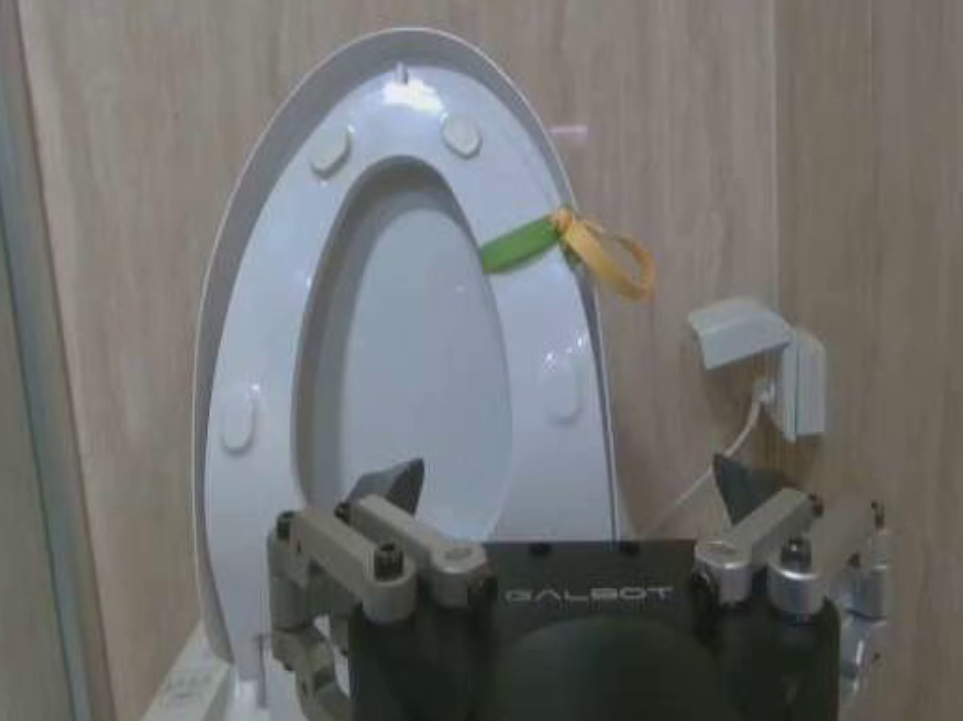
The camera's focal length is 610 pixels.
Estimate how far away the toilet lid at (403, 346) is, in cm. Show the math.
Physical size ≈ 37.1 cm
Edge pixels: (196, 365), (597, 329)
Apparent size = √((597 − 196)² + (365 − 329)²) = 403 px
Distance = focal length × physical size / apparent size = 610 × 37.1 / 403 = 56.2 cm
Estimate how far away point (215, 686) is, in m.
0.616
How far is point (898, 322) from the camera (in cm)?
60.7
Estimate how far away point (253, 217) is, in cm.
59.6
